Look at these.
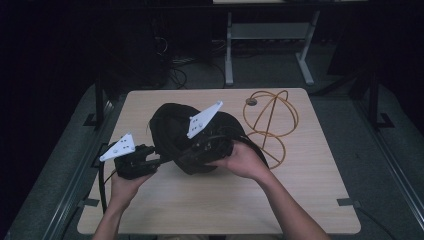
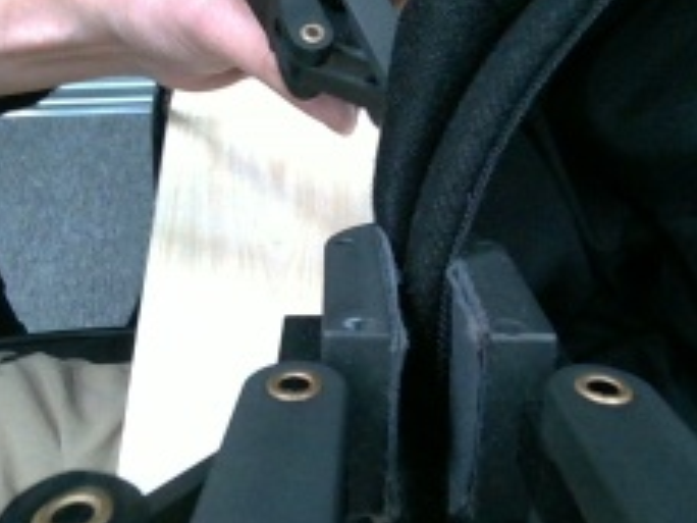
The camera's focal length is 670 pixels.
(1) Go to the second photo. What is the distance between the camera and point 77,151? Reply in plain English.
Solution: The picture puts point 77,151 at a depth of 1107mm.
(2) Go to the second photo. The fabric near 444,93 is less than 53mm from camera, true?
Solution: no
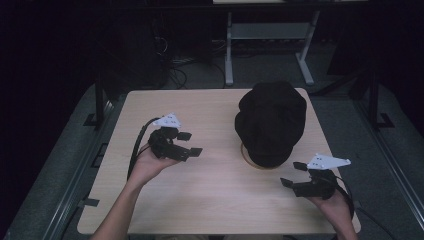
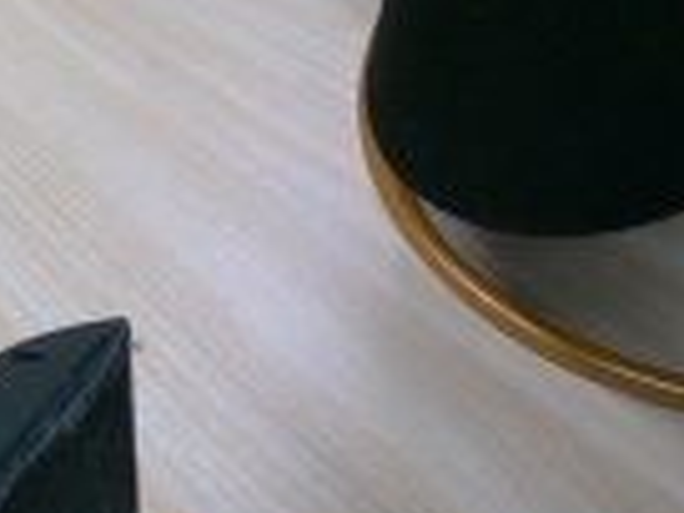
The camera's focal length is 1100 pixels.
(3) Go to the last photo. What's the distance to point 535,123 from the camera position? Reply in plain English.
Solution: The camera's distance to point 535,123 comes out to 133mm.
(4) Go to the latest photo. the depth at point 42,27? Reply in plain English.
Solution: Looking through the camera, point 42,27 is about 250mm away.
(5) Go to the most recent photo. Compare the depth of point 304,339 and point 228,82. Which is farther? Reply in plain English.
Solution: Between point 304,339 and point 228,82, the greater distance from the camera belongs to point 228,82.
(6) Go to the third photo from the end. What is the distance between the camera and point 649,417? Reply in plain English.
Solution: The scene depth at point 649,417 is 64mm.
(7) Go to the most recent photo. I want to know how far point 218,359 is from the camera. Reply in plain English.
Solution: The distance from the camera to point 218,359 is 188mm.
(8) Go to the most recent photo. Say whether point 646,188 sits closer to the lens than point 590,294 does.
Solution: yes
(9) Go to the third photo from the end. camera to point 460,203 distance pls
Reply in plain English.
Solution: The camera's distance to point 460,203 comes out to 86mm.
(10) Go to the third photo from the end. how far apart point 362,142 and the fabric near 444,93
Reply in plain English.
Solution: Point 362,142 and the fabric near 444,93 sit about 295mm from each other.
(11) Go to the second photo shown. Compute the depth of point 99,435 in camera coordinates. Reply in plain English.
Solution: Measured from the camera, point 99,435 is 393mm away.
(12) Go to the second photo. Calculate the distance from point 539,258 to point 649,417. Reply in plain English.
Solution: The direct distance between point 539,258 and point 649,417 works out to 93mm.
